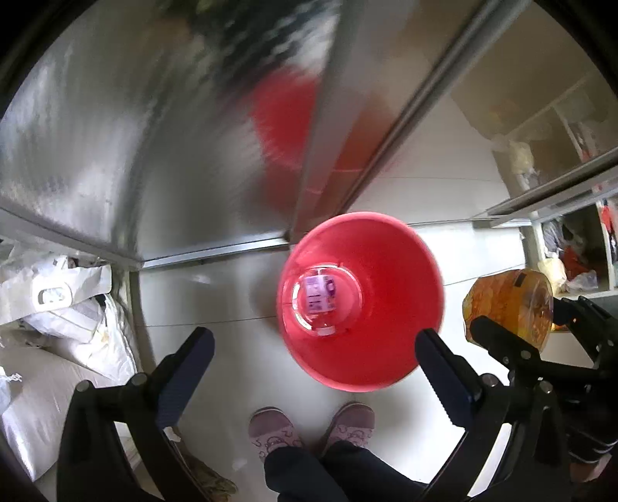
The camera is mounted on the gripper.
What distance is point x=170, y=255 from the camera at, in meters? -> 0.376 meters
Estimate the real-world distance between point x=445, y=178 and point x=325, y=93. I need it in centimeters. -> 22.7 centimeters
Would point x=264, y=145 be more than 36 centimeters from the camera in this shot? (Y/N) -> N
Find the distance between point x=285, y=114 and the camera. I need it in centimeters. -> 12.1 centimeters
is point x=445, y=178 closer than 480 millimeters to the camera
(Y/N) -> Y
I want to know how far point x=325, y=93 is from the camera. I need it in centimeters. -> 9.8 centimeters
